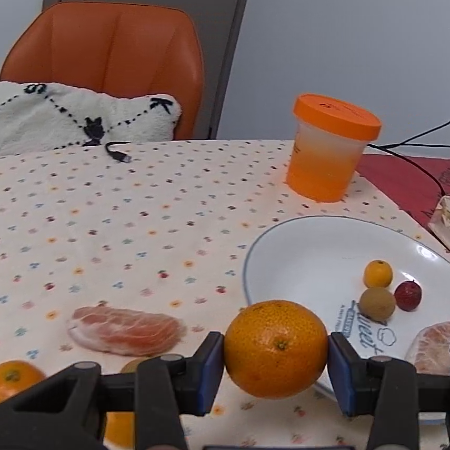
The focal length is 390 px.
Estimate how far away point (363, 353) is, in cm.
26.7
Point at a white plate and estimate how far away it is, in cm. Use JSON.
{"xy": [309, 261], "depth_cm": 32.3}
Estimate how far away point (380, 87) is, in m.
1.07
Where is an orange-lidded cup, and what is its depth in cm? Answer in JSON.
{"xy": [335, 130], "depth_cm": 39.9}
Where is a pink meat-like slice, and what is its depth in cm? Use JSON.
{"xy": [98, 328], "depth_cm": 21.0}
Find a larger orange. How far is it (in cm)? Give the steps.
Location: (277, 342)
Endpoints: (275, 300), (275, 398)
Apparent size = 398 - 300 = 98 px
True size ≈ 3.7 cm
Depth = focal length · true size / apparent size = 390 · 3.7 / 98 = 14.7 cm
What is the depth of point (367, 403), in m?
0.10
